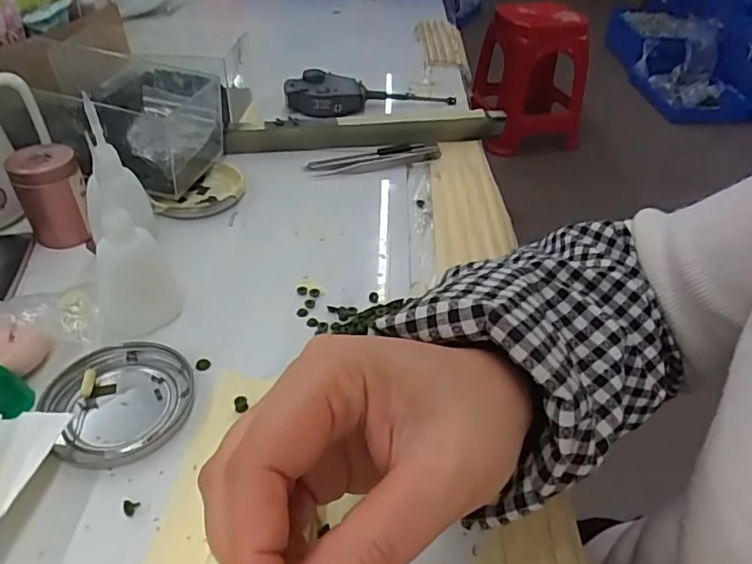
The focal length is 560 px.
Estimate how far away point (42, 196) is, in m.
0.394
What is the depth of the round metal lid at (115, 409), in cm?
30.9
